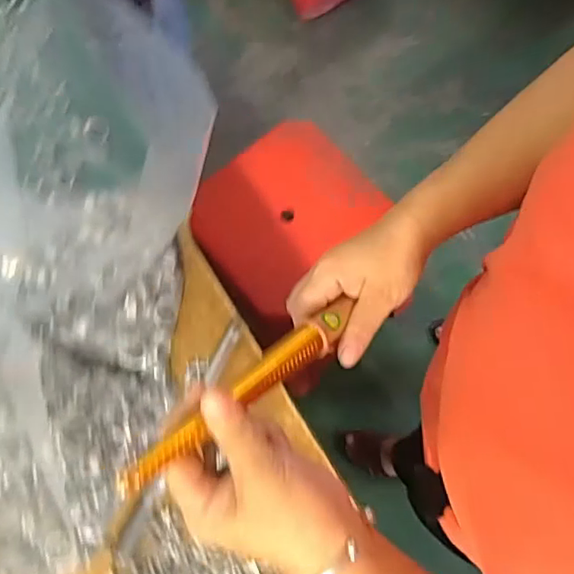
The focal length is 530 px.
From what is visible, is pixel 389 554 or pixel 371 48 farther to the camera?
pixel 371 48

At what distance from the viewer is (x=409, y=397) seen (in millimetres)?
1238

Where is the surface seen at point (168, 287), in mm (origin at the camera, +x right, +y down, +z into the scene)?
(-125, 0, 563)

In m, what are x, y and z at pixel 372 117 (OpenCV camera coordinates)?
(0.232, -0.459, 1.438)

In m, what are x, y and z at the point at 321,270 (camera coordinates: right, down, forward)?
(0.025, -0.012, 0.382)

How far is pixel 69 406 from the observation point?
0.462 m

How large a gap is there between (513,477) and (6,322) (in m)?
0.513

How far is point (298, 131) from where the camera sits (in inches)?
35.08

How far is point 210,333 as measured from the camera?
56.6cm

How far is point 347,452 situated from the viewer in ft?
3.939

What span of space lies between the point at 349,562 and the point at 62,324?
1.183ft

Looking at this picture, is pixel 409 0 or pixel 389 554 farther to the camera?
pixel 409 0

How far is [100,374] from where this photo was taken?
51.6cm

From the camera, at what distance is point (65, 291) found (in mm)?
536

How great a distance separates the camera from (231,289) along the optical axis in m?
0.825

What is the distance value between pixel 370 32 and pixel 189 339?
1.217m

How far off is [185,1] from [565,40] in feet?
3.224

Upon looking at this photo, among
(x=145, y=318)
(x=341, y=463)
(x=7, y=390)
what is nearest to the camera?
(x=7, y=390)

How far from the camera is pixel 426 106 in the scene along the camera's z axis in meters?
1.440

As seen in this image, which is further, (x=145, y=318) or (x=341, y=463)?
(x=341, y=463)

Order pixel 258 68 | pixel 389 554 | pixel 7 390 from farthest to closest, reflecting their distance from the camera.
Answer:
1. pixel 258 68
2. pixel 7 390
3. pixel 389 554

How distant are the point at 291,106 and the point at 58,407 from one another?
1143 mm
